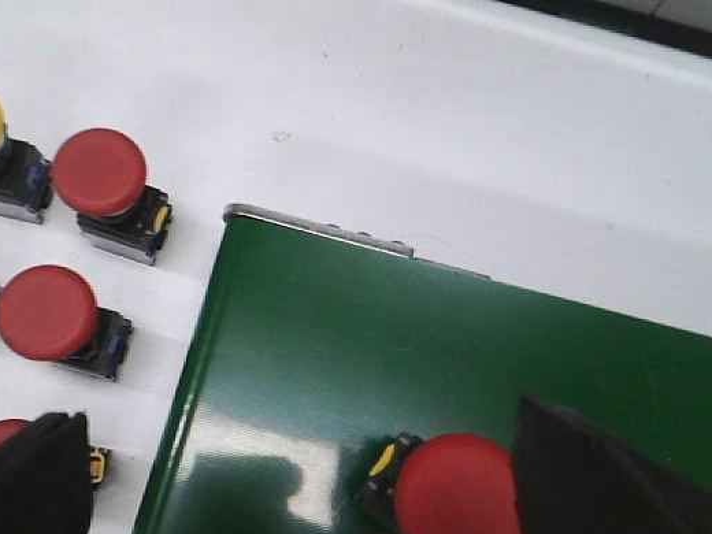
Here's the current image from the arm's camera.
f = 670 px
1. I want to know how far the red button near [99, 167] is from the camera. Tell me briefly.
The distance from the camera to the red button near [99, 167] is 10.7 in.
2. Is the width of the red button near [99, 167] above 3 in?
nope
